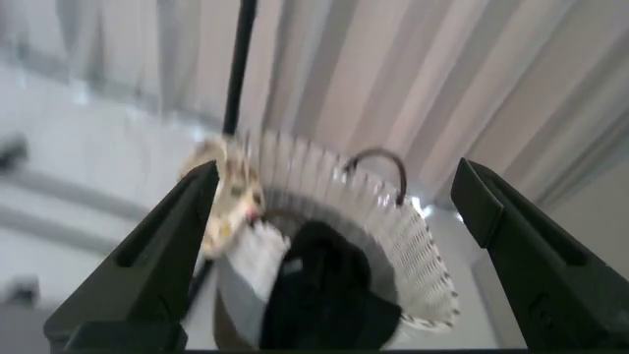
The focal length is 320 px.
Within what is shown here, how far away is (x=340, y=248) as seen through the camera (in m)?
0.40

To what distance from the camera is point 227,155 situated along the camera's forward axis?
43.6 centimetres

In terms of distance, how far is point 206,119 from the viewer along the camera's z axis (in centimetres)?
139.9

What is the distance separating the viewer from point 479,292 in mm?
1149

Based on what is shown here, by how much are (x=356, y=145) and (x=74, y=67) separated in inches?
47.09

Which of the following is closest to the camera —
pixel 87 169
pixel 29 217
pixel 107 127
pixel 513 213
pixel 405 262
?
pixel 513 213

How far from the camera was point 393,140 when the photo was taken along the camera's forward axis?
1.23 meters

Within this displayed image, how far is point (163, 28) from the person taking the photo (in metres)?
1.14

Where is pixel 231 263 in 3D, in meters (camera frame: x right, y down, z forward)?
(-0.142, 0.152, 0.557)

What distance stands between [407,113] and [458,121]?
0.586 feet

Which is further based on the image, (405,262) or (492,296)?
(492,296)

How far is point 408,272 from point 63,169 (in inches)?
42.68

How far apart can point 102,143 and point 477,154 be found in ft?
4.53

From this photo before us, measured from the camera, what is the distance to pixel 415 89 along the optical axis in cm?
110.6

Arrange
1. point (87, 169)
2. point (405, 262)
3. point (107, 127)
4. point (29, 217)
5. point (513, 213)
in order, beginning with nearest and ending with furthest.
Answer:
point (513, 213)
point (405, 262)
point (29, 217)
point (87, 169)
point (107, 127)

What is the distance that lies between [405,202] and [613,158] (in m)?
0.82

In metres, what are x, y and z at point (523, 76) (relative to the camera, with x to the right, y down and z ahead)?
(0.665, -0.316, 0.989)

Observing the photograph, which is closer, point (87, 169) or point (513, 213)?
point (513, 213)

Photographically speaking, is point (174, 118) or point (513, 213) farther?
point (174, 118)

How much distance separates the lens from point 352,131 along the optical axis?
1261 millimetres

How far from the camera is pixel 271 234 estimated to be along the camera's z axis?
472mm

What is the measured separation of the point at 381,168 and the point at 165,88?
0.94 metres

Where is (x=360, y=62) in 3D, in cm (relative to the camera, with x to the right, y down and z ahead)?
(16.6, -39.5, 110.0)
